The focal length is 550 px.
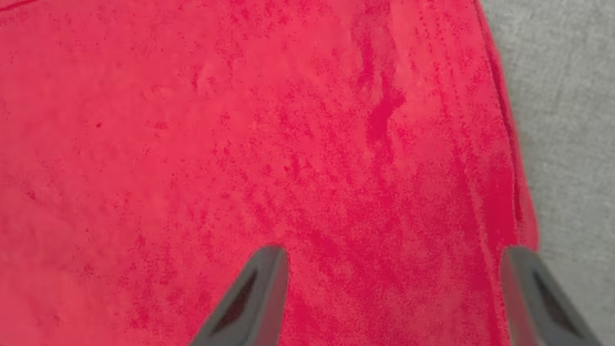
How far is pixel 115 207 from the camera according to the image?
0.676 feet

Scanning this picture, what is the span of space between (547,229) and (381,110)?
7.1cm

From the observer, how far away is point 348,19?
0.616ft

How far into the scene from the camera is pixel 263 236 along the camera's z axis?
0.196 m

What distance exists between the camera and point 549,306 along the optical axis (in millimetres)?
84

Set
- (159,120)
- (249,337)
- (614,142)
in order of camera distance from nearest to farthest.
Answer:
(249,337)
(614,142)
(159,120)

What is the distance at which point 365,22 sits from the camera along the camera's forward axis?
187 mm

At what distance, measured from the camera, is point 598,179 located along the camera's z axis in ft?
0.577

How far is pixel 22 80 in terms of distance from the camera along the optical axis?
212mm

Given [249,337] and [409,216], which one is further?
[409,216]

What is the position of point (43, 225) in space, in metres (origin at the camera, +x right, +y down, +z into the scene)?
(-0.095, 0.020, 0.211)

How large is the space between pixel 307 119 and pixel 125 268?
0.086m

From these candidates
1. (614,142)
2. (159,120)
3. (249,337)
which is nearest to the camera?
(249,337)

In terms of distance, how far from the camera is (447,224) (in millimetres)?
182

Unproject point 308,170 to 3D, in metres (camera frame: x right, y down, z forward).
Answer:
(0.001, -0.001, 0.193)

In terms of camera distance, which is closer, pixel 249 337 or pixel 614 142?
pixel 249 337

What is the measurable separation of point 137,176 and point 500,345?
140 millimetres

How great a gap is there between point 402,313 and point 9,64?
16.7 cm

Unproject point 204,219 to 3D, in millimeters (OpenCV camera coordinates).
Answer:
(-36, 17, 200)

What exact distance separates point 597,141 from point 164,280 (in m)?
0.162

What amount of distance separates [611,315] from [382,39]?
125 mm

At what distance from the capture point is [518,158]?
178 mm

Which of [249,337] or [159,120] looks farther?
[159,120]
